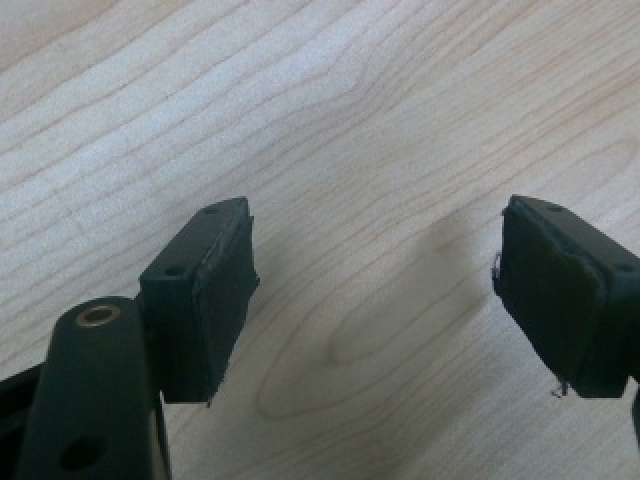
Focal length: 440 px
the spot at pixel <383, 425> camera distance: 11 cm
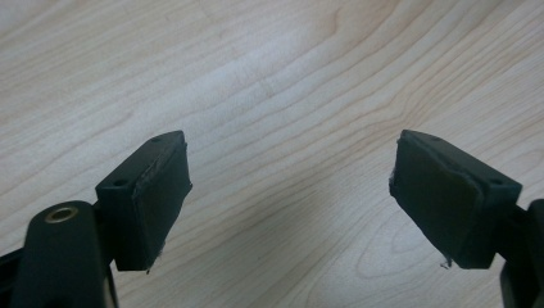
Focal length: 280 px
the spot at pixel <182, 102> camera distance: 15 cm
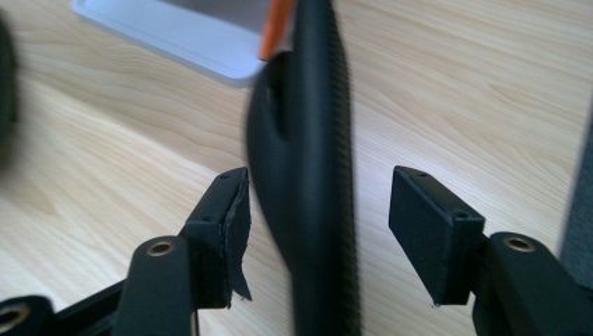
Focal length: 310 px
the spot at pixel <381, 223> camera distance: 22 cm
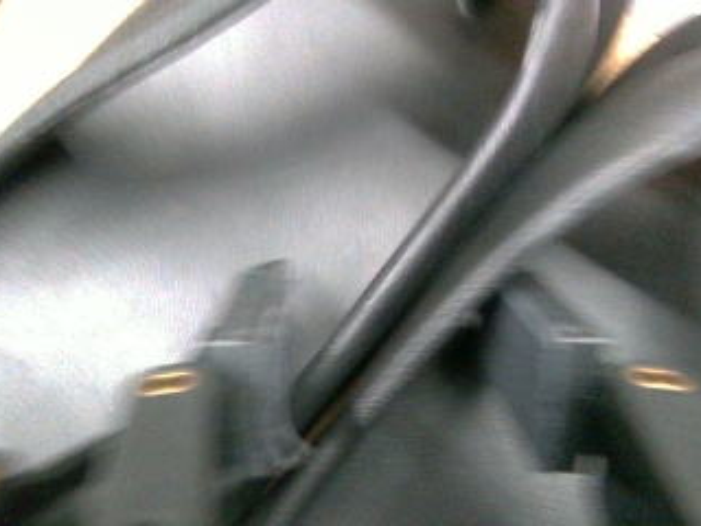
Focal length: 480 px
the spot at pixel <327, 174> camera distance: 15 cm
